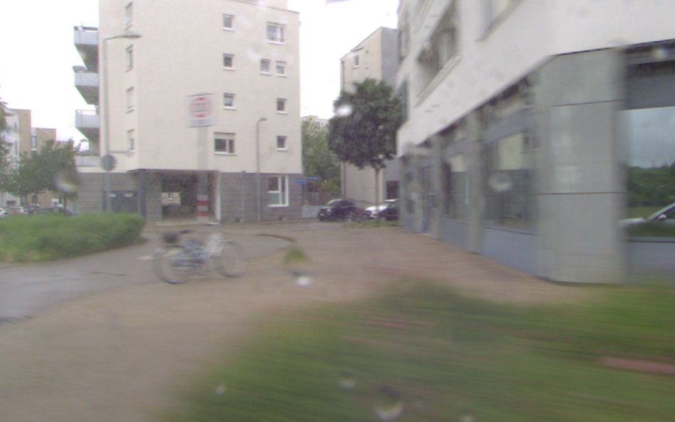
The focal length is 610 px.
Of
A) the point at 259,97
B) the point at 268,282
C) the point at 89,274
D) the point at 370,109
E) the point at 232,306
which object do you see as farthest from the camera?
the point at 259,97

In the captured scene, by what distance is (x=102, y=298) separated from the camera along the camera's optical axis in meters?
9.89

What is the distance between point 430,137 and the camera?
20594 millimetres

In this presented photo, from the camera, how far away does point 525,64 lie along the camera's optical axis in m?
10.3

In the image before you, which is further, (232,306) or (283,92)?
(283,92)

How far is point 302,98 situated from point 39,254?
111 feet

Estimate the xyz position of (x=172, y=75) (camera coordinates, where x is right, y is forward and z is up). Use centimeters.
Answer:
(-1130, 4242, 892)

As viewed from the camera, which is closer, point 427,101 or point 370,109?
point 427,101

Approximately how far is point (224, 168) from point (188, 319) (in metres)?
37.7

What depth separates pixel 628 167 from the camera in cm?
874

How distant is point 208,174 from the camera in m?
52.9

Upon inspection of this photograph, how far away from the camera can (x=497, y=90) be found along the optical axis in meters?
12.1

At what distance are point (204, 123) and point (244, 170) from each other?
30.6 metres

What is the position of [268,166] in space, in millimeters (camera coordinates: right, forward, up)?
(-5247, 46599, 3190)

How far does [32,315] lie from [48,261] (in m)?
8.28

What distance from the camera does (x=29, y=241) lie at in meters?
16.6

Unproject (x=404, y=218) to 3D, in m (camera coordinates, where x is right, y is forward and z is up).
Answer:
(3.25, 29.62, -0.36)

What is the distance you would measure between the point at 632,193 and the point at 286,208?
1561 inches

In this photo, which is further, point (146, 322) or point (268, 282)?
point (268, 282)

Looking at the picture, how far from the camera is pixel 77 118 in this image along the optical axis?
42.7 metres

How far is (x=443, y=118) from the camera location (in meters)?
18.2

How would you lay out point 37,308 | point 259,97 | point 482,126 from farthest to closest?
point 259,97
point 482,126
point 37,308

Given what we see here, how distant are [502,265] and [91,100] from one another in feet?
146
